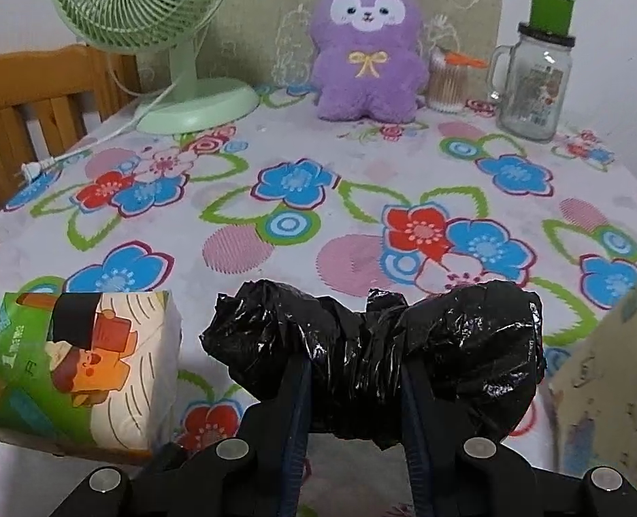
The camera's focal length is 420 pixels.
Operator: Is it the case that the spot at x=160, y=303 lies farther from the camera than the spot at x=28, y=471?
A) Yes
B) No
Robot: B
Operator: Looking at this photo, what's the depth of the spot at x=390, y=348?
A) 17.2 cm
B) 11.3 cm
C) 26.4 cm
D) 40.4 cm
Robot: B
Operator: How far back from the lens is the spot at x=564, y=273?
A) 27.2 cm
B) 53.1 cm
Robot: A
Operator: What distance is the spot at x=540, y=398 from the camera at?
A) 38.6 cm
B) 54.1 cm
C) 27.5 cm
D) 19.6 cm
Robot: D
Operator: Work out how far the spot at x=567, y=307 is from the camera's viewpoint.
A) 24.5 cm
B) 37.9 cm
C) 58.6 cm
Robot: A
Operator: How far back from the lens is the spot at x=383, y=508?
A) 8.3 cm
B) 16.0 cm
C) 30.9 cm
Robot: B
